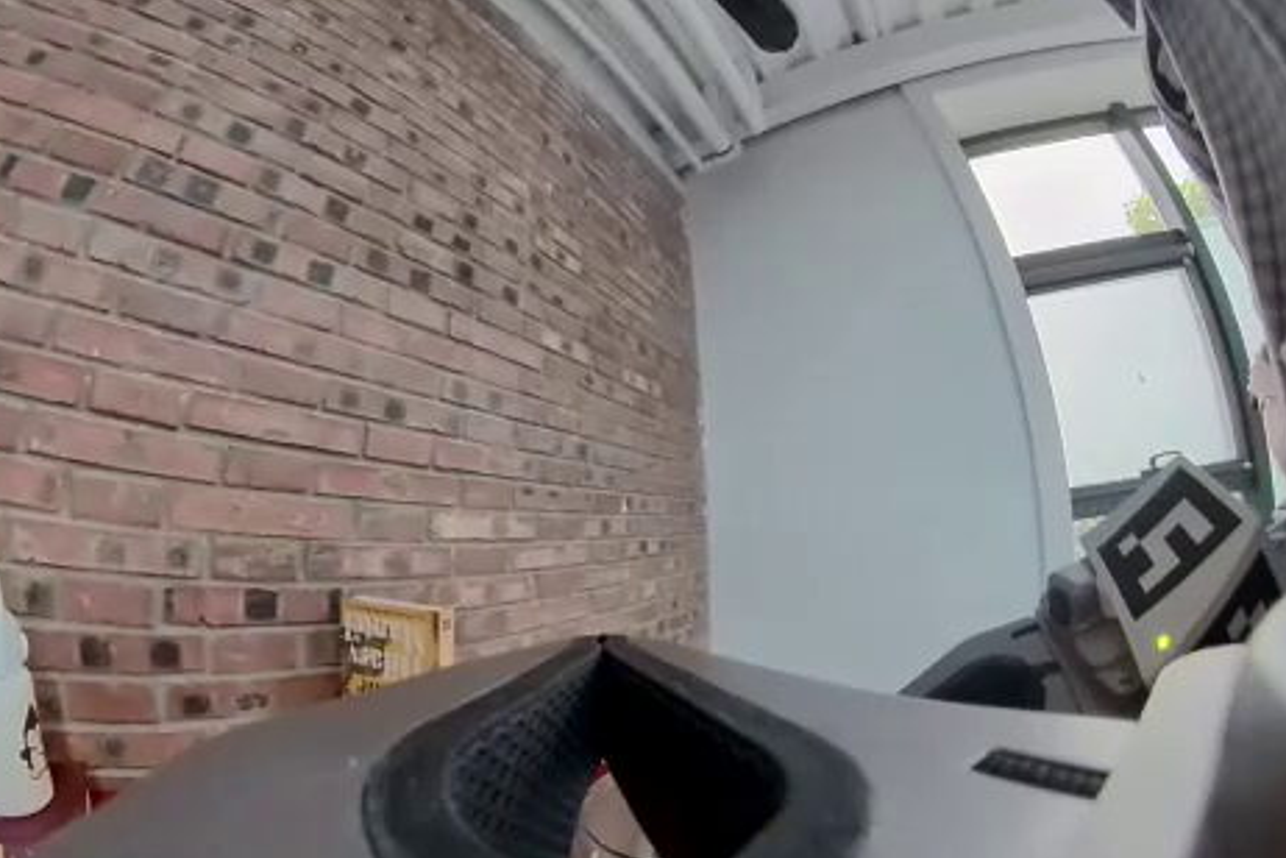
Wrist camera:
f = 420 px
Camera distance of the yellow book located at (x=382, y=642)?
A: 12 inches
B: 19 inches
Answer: B: 19 inches
